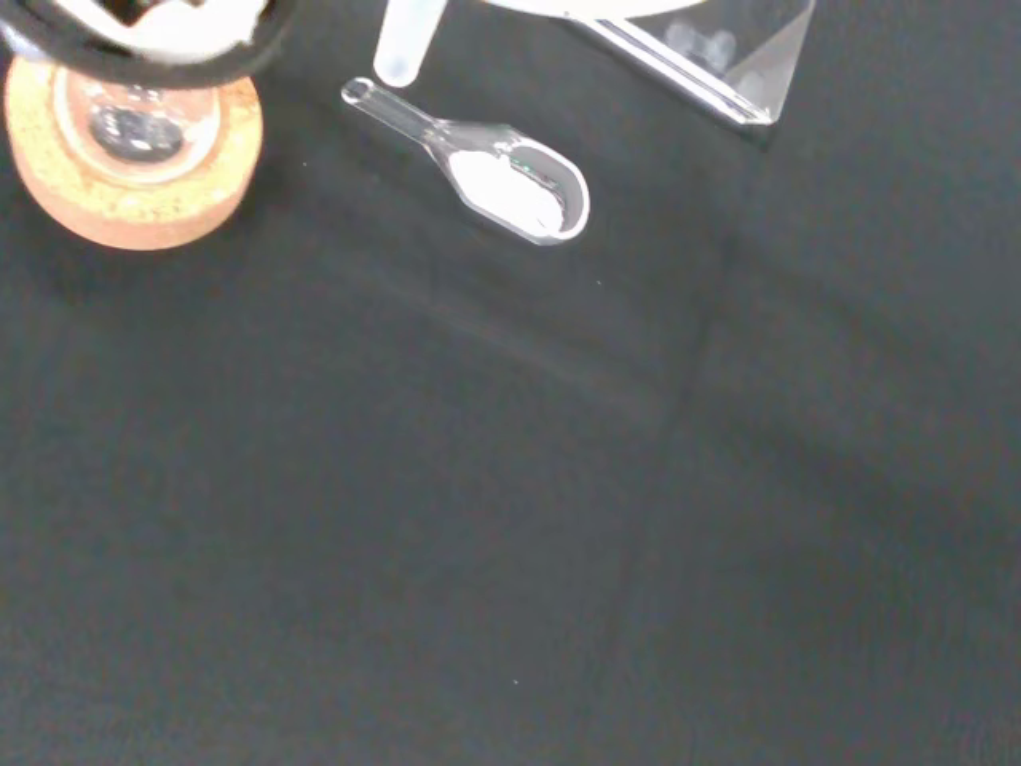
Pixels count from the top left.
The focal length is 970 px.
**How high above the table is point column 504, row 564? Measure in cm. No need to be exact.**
around 0cm

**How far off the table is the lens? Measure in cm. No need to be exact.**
around 35cm

